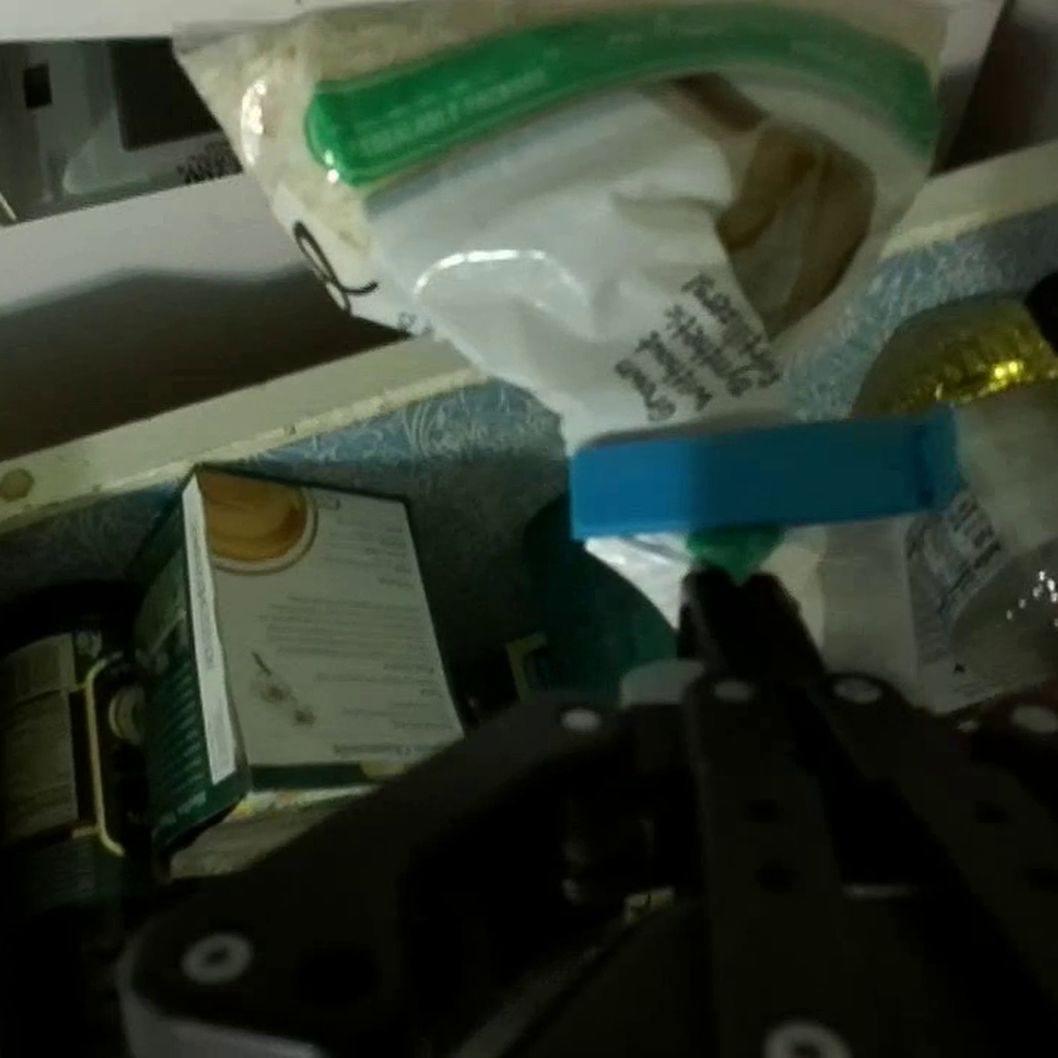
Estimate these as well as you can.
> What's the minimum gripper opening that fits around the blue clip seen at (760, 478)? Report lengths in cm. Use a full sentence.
For the blue clip seen at (760, 478), the width is 1.4 cm.
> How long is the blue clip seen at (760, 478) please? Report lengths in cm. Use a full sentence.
The actual length of the blue clip seen at (760, 478) is close to 5.4 cm.
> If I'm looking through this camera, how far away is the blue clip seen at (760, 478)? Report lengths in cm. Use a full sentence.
The estimated depth of the blue clip seen at (760, 478) from the camera is 15.1 cm.
